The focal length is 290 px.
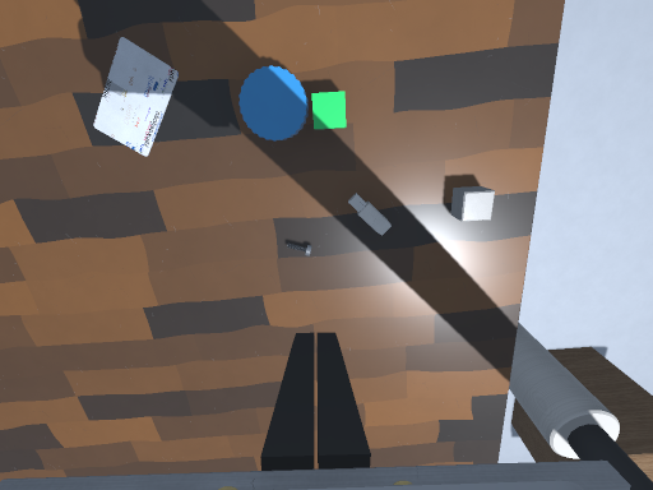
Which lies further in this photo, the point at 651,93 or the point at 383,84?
the point at 651,93

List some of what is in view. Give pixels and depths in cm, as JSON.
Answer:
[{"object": "cap", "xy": [273, 103], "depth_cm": 25.2}, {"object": "bolt", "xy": [302, 249], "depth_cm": 31.5}, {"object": "card", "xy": [135, 97], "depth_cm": 27.2}, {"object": "plug", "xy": [370, 215], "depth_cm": 29.6}, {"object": "cube", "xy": [329, 110], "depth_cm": 25.0}]

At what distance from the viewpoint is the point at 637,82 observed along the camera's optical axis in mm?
1054

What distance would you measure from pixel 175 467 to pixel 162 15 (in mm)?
576

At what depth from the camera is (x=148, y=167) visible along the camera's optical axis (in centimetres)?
29.5

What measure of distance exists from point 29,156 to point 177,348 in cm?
25.6

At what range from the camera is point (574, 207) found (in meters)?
1.212

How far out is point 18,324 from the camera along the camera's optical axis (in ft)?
1.183

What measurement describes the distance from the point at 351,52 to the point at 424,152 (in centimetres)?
11.1

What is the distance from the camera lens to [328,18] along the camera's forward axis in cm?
25.1

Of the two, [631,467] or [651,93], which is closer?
[631,467]

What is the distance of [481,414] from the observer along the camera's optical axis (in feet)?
1.334

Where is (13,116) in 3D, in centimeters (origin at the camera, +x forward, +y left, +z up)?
(27.9, 29.6, 12.1)

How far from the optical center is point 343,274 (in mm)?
334

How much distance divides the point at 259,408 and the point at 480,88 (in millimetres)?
456

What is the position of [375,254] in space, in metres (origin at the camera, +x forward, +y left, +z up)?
(0.326, -0.054, -0.011)

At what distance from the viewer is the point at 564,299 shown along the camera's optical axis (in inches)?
53.59

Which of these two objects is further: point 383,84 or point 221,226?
point 221,226
